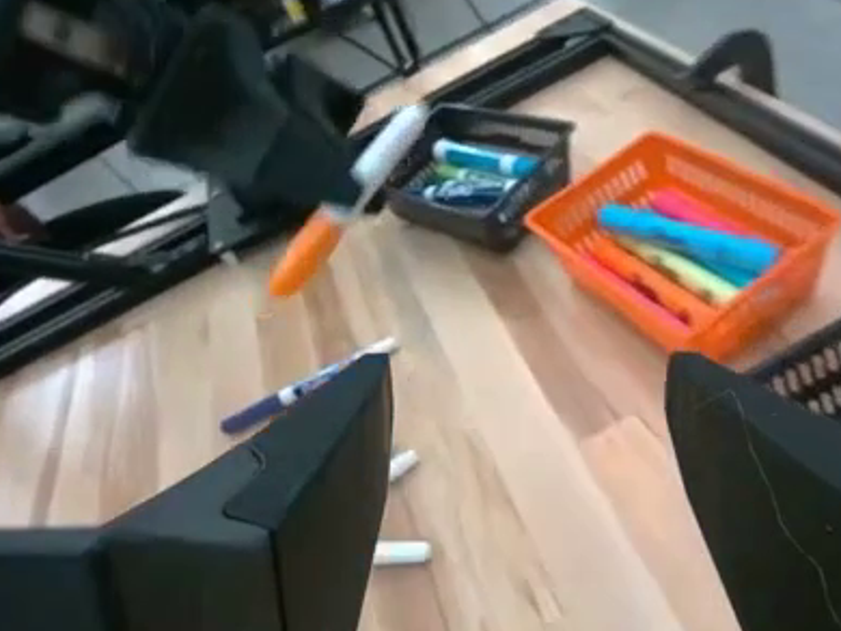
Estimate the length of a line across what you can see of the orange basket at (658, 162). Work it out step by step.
Actual size ≈ 15.7 cm
Edge pixels: (568, 187), (799, 303)
Size in pixels = sqrt((799 - 568)^2 + (303 - 187)^2) = 258 px
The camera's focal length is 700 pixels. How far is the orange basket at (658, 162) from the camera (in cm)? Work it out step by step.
Distance = focal length * actual size / size in pixels = 700 * 15.7 / 258 = 42.6 cm
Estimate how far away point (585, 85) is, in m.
0.663
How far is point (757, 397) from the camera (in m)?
0.087
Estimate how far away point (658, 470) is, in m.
0.354
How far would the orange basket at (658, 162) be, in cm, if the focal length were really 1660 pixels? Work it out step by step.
Distance = focal length * actual size / size in pixels = 1660 * 15.7 / 258 = 101.0 cm
